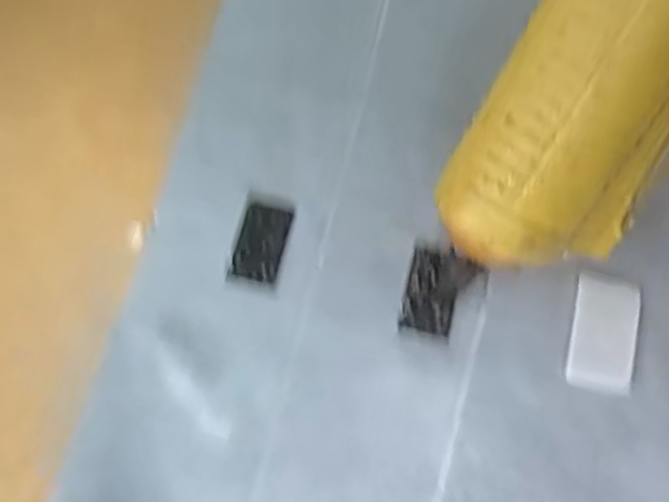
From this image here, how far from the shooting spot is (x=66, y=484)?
202 mm

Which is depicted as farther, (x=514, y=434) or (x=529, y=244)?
(x=514, y=434)

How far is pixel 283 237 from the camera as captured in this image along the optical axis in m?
0.23

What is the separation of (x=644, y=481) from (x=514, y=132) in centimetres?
10.8

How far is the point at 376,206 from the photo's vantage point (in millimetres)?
228

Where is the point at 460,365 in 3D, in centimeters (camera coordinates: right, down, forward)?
(3.8, 3.4, 21.1)

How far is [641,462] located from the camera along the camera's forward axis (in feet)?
0.66

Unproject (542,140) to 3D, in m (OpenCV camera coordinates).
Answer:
(0.050, -0.027, 0.170)

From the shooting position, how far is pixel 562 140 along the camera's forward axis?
0.17 m

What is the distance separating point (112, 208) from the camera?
0.23 meters

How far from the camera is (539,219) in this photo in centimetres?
17.8

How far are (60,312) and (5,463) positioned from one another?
0.04 metres

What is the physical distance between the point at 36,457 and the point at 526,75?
16.8 centimetres

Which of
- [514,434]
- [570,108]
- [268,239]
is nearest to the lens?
[570,108]

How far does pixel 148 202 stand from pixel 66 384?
61mm

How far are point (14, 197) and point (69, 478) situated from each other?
0.09 m

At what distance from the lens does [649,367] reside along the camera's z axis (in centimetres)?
20.9

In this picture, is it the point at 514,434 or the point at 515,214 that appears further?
the point at 514,434

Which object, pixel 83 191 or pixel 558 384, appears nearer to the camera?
pixel 558 384

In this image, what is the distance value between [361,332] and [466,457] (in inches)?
1.87

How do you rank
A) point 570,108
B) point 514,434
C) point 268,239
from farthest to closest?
point 268,239 > point 514,434 > point 570,108

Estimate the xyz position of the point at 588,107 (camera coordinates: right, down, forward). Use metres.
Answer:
(0.059, -0.033, 0.163)

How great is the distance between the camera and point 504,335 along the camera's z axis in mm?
212
